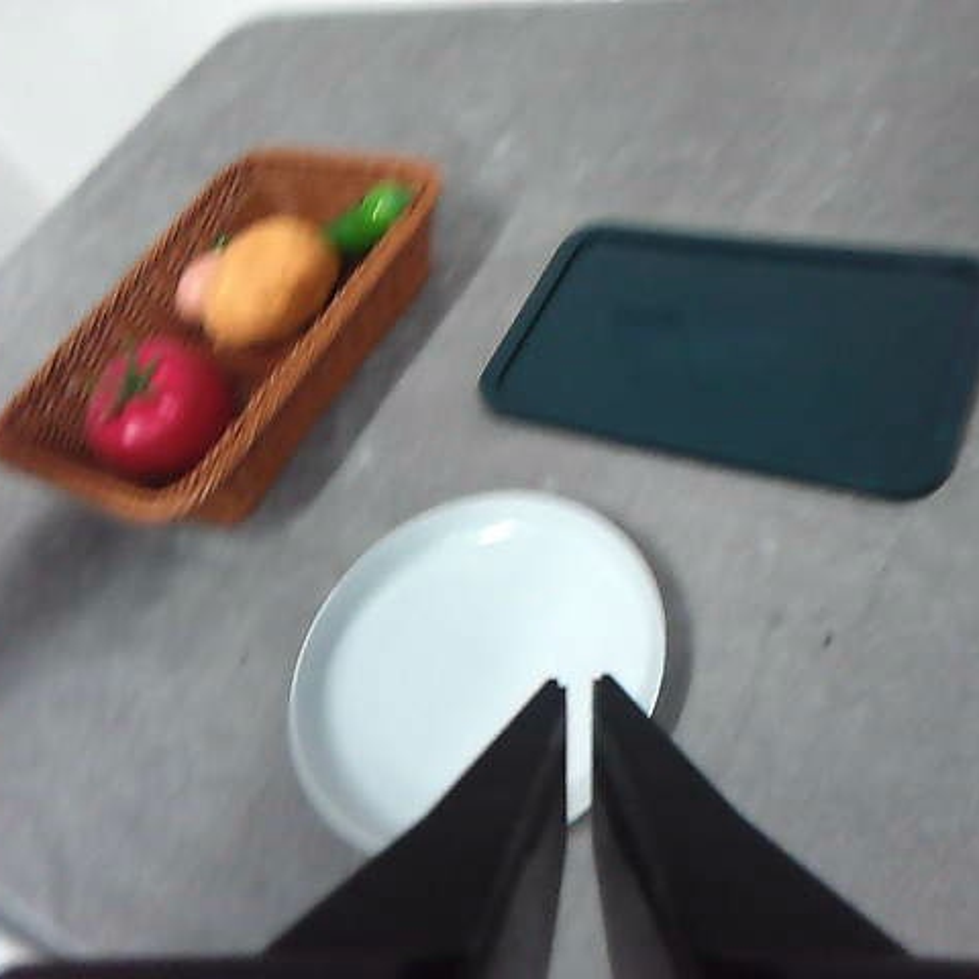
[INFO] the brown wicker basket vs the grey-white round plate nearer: The grey-white round plate.
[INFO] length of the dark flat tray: 0.269 m.
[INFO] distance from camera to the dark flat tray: 0.506 m.
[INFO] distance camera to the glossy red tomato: 0.533 m.
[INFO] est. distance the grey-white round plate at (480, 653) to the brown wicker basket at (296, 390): 0.204 m.
